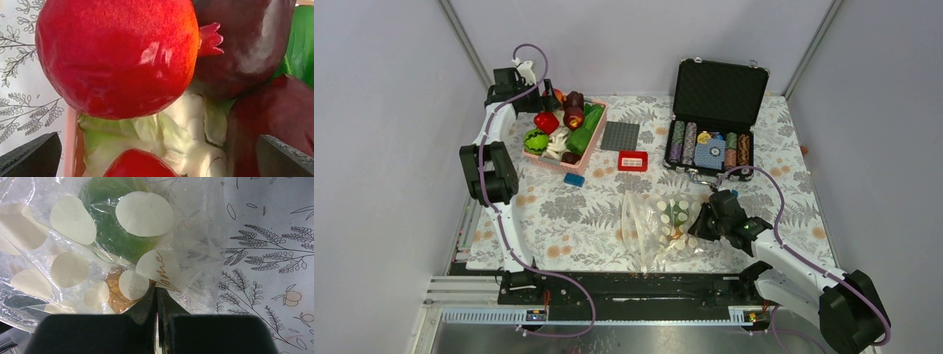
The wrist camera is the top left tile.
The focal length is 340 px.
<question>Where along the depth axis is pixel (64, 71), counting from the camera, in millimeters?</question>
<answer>Approximately 135 millimeters.</answer>
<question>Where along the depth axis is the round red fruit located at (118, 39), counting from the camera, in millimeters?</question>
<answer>Approximately 128 millimeters.</answer>
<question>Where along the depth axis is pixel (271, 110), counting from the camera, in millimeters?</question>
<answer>Approximately 173 millimeters.</answer>
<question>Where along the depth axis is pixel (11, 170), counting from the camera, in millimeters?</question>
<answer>Approximately 101 millimeters.</answer>
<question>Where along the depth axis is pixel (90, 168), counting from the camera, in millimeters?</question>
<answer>Approximately 199 millimeters.</answer>
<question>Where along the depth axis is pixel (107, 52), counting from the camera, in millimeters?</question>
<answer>Approximately 128 millimeters.</answer>
